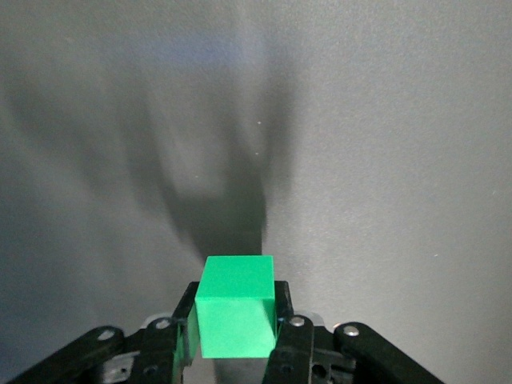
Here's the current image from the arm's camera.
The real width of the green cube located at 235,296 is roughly 3.4cm.
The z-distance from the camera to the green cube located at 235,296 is 13.7cm.
